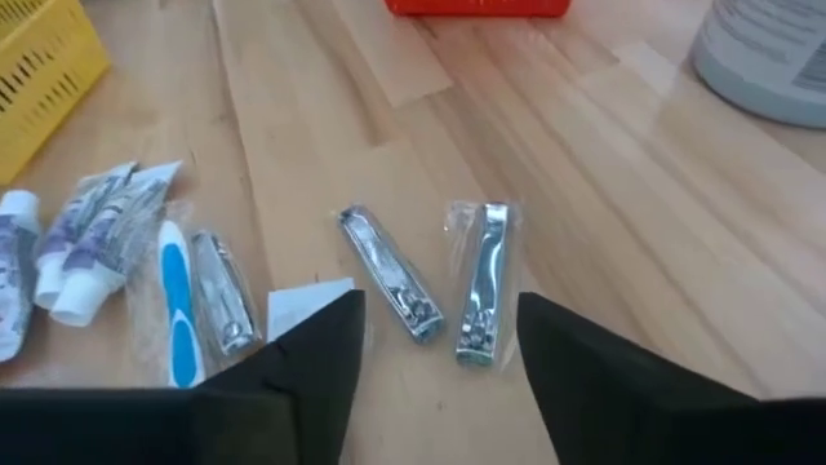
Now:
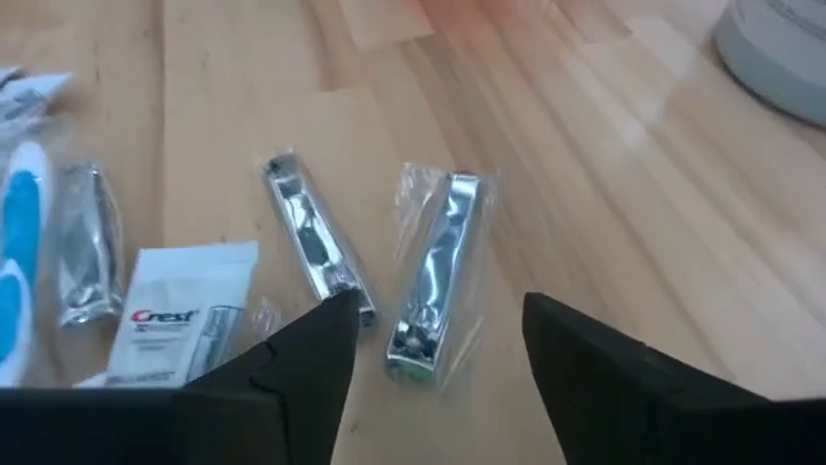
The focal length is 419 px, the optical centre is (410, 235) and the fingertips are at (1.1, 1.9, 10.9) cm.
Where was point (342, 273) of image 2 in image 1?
[415, 293]
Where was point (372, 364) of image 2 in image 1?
[445, 357]
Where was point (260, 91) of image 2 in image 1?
[322, 154]
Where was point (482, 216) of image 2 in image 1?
[514, 236]
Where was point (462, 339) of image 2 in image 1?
[511, 331]
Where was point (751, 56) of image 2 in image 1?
[722, 72]
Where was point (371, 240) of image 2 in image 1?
[431, 265]
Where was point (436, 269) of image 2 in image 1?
[484, 281]
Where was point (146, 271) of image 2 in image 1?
[275, 308]
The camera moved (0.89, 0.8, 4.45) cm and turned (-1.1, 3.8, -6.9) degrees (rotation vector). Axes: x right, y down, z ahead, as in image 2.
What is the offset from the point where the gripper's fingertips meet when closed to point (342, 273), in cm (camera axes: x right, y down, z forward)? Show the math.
Same point in image 1: (415, 293)
Lens distortion: small
Corrected for the turn = (415, 293) rotated by (1.1, -3.8, 6.9) degrees = (381, 283)
Shift in x = 381 − 342 = 39 px
Pixels from centre = 381 − 410 = -29 px
Depth = (focal length × move right − pixels from centre × move ahead) ÷ shift = (419 × 0.89 − (-29) × 4.45) ÷ 39 = (372.91 − (-129.05)) ÷ 39 = 501.96 ÷ 39 = 12.9 cm
Right of the camera = (x − centre x) × depth ÷ focal length = (342 − 410) × 12.9 ÷ 419 = -2.1 cm
Down from the camera = (y − centre y) × depth ÷ focal length = (273 − 235) × 12.9 ÷ 419 = 1.2 cm
Offset = (right, down, depth) − fingertips = (-2.1, 1.2, 12.9) − (1.1, 1.9, 10.9) = (-3.2, -0.7, 2.0) cm
Between the fingers? no
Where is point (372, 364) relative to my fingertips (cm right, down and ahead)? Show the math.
Same point in image 1: (445, 357)
Lens distortion: small
Corrected for the turn = (445, 357) rotated by (1.1, -3.8, 6.9) degrees = (403, 350)
Shift in x = 403 − 372 = 31 px
Pixels from centre = 403 − 410 = -7 px
Depth = (focal length × move right − pixels from centre × move ahead) ÷ shift = (419 × 0.89 − (-7) × 4.45) ÷ 31 = (372.91 − (-31.15)) ÷ 31 = 404.06 ÷ 31 = 13.0 cm
Right of the camera = (x − centre x) × depth ÷ focal length = (372 − 410) × 13.0 ÷ 419 = -1.2 cm
Down from the camera = (y − centre y) × depth ÷ focal length = (364 − 235) × 13.0 ÷ 419 = 4.0 cm
Offset = (right, down, depth) − fingertips = (-1.2, 4.0, 13.0) − (1.1, 1.9, 10.9) = (-2.3, 2.1, 2.1) cm
Between the fingers? no
